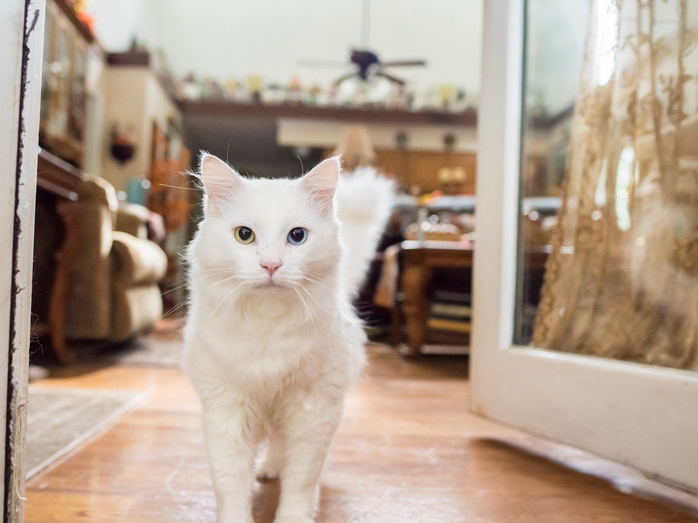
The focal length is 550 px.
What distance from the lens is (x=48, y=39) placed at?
4160mm

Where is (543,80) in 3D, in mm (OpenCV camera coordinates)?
(584, -548, 1726)

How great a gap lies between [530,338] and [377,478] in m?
0.63

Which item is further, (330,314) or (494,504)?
(494,504)

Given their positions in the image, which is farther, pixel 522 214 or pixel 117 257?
pixel 117 257

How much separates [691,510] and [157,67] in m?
6.56

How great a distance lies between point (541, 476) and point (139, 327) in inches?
97.5

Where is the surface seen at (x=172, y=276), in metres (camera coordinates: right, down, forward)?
(-1.91, 0.16, 5.80)

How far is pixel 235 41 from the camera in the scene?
324 inches

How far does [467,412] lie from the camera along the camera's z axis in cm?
201

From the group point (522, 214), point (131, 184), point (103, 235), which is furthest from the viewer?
point (131, 184)

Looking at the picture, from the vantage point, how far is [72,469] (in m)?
1.20

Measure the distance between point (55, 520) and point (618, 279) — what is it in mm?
1398

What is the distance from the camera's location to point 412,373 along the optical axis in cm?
290

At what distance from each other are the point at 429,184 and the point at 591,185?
6.97m

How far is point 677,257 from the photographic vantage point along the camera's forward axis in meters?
1.35

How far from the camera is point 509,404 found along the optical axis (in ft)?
5.06

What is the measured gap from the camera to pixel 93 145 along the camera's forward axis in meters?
5.73

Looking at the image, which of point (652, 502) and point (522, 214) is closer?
point (652, 502)

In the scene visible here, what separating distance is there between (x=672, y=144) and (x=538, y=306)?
1.74 ft

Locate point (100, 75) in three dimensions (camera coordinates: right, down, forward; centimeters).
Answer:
(-270, -202, 584)

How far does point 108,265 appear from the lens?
277cm

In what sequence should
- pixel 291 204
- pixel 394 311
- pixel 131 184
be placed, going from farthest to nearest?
1. pixel 131 184
2. pixel 394 311
3. pixel 291 204
